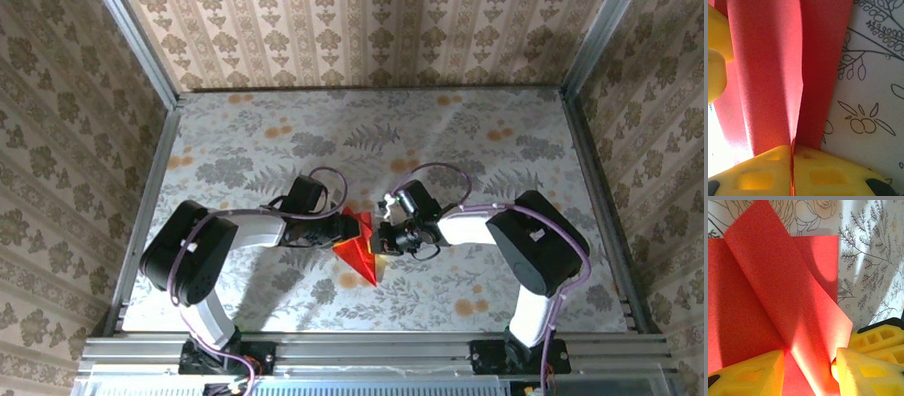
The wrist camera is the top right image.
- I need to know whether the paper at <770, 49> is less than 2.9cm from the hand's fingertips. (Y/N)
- N.
